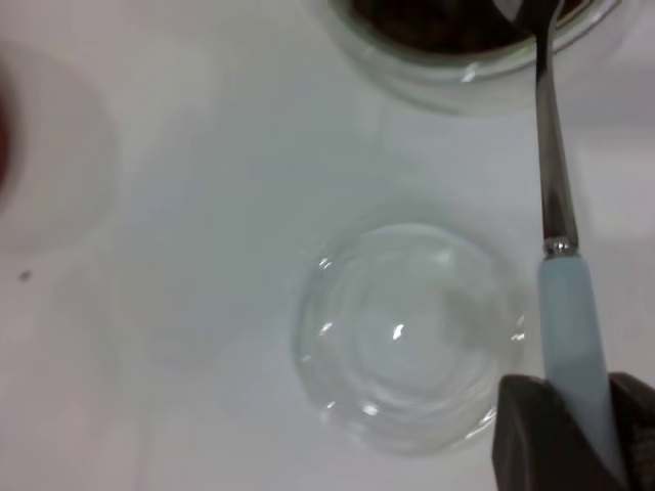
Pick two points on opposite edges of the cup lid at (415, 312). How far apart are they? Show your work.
Real size ≈ 9.3 cm
Edge pixels: (365, 441), (449, 229)
Size in pixels = √((449 - 365)² + (441 - 229)²) = 228 px
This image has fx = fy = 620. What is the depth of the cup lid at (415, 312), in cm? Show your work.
Distance = focal length · real size / size in pixels = 620 · 9.3 / 228 = 25.3 cm
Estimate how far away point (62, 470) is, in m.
0.299
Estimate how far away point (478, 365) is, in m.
0.237
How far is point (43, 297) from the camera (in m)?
0.288
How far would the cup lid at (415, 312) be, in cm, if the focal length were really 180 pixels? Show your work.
Distance = focal length · real size / size in pixels = 180 · 9.3 / 228 = 7.3 cm
